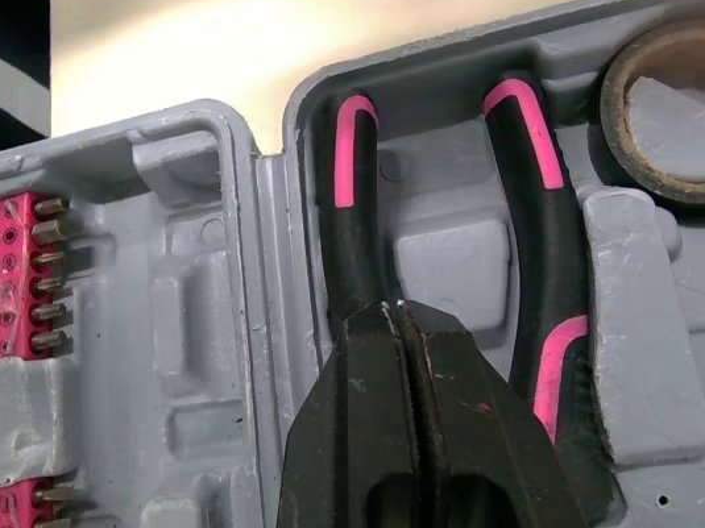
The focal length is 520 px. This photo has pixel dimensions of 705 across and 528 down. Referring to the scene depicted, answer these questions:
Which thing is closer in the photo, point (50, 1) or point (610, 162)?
point (610, 162)

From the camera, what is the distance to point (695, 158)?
0.351 feet

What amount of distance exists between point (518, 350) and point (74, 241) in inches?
4.92

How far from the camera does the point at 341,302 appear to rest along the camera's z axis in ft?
0.37

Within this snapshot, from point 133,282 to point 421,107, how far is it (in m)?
0.09

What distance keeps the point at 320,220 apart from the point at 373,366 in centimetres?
5.5

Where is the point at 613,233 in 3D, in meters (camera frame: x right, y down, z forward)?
(0.053, -0.006, 0.105)

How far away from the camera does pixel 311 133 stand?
12.8cm

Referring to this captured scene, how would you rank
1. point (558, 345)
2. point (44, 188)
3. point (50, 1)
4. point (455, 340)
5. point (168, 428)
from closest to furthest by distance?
1. point (455, 340)
2. point (558, 345)
3. point (168, 428)
4. point (44, 188)
5. point (50, 1)

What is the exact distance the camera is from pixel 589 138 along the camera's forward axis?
117mm

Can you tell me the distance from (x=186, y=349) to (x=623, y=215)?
0.341ft

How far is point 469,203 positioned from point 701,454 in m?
0.07

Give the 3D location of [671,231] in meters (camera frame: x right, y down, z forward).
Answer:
(0.065, -0.007, 0.105)

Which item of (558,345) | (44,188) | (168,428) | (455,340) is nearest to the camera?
(455,340)

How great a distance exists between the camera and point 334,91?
0.417 ft

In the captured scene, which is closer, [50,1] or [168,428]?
[168,428]

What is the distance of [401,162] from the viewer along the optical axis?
128 millimetres

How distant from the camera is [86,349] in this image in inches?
5.51

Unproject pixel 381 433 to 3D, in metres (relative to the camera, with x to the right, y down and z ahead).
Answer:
(0.003, 0.020, 0.060)

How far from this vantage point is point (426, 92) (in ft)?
0.41

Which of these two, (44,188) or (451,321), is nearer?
(451,321)

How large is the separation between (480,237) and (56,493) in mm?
122

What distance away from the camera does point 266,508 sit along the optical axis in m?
0.11
